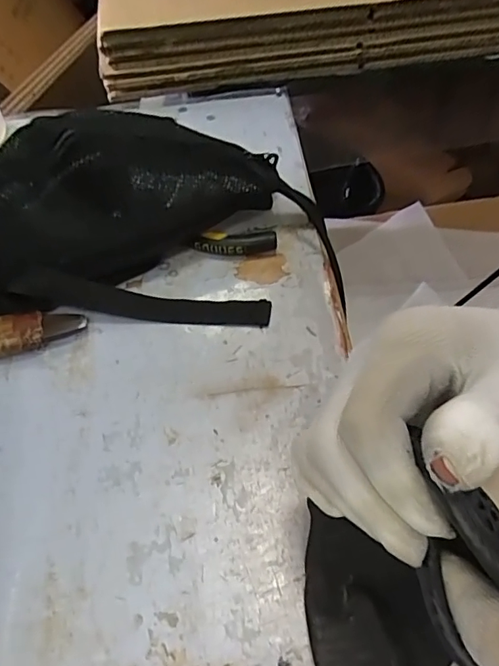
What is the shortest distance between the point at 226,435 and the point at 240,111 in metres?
0.409

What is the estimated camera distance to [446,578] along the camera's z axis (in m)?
0.173

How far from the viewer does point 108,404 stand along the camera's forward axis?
339 millimetres

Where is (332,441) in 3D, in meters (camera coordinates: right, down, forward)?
(0.033, 0.045, 0.195)

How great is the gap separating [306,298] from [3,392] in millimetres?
242

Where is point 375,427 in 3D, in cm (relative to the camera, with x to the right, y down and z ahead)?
(4.4, 3.5, 17.4)

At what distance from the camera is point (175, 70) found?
591 millimetres

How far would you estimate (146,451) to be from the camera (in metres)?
0.315

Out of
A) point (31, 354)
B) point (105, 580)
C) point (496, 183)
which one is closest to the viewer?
point (105, 580)

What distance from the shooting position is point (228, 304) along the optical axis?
0.396 meters

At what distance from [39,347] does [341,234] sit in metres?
0.613

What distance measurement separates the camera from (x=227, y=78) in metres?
0.602

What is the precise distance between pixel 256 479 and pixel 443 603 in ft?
0.488

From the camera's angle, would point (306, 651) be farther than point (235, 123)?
No

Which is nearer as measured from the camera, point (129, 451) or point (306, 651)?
point (306, 651)

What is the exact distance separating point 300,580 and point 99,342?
0.744 feet

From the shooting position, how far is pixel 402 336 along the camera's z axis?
0.195m

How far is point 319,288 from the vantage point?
405mm

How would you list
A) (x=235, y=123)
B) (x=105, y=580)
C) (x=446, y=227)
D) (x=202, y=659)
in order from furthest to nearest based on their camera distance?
(x=446, y=227) → (x=235, y=123) → (x=105, y=580) → (x=202, y=659)

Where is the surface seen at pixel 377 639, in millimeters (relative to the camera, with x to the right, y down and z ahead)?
(60, 146, 217)

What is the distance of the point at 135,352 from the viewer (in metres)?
0.371

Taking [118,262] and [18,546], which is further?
[118,262]

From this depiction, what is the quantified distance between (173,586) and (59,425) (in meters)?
0.138
